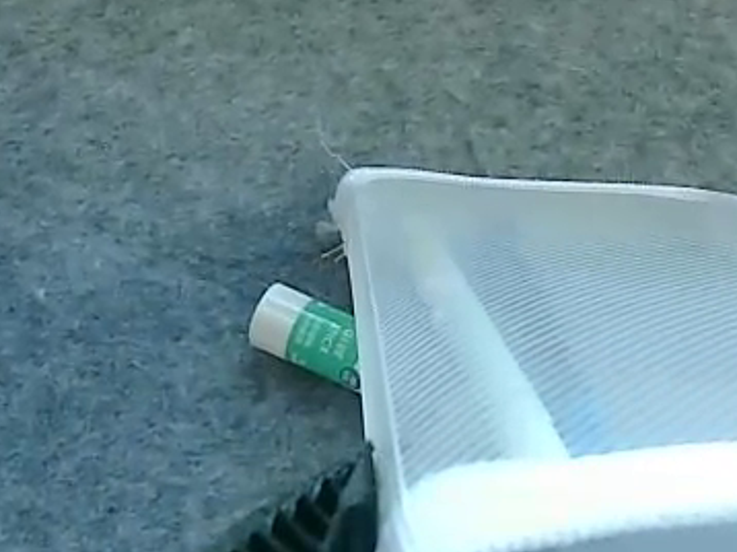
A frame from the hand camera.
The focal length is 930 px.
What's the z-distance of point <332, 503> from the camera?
12.8cm
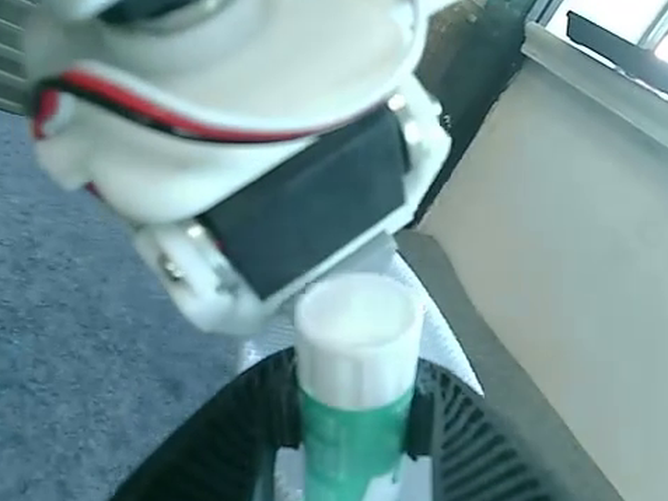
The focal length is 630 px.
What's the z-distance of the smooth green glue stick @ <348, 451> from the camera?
11.2cm
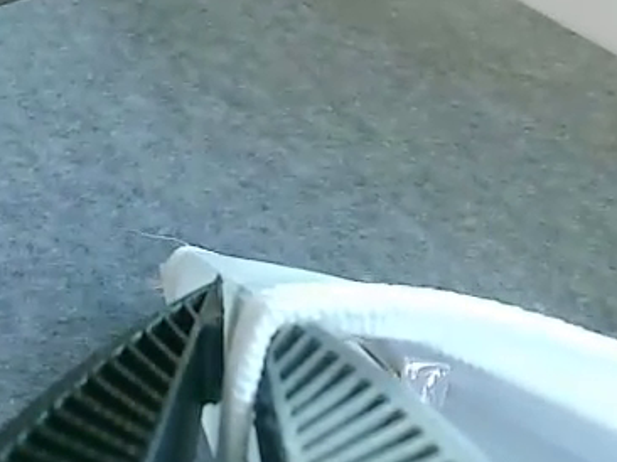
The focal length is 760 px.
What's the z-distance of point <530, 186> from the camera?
47.5cm
